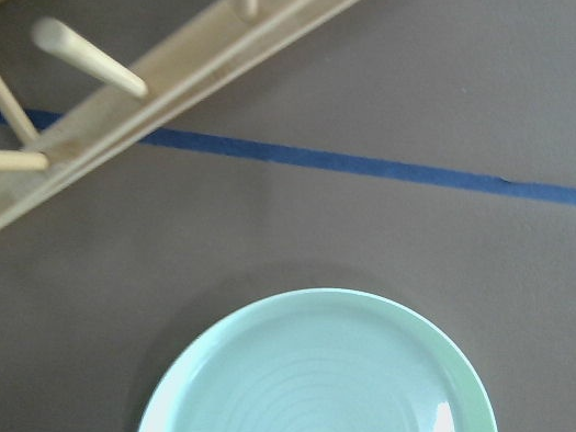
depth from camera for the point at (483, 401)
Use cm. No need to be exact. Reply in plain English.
The depth of the point at (483, 401) is 28 centimetres.
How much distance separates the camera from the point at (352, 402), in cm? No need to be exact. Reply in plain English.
The range from the camera to the point at (352, 402) is 28 centimetres.
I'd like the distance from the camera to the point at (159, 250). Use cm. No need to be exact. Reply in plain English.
The point at (159, 250) lies at roughly 28 centimetres from the camera.
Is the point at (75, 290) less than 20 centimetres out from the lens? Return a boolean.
false
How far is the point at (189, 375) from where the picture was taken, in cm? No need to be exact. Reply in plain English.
From where the picture was taken, the point at (189, 375) is about 28 centimetres away.
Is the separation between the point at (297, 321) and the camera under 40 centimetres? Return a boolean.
true
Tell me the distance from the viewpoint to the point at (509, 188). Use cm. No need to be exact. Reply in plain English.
The point at (509, 188) is at a depth of 29 centimetres.
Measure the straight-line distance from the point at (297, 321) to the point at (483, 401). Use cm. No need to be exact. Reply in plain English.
Between the point at (297, 321) and the point at (483, 401), the distance is 11 centimetres.
